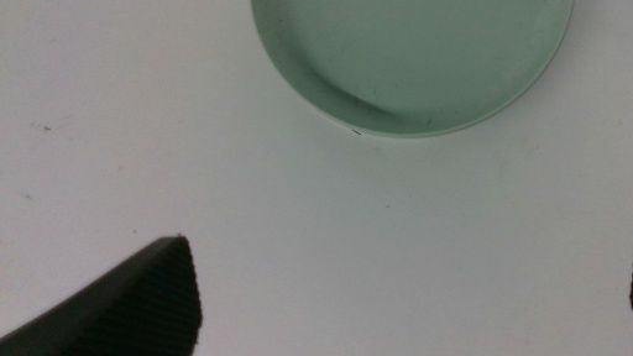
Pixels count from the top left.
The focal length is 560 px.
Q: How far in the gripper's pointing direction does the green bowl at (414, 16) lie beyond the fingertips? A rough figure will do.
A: 23 cm.
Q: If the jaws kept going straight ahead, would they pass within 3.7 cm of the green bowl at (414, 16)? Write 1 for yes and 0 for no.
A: 1
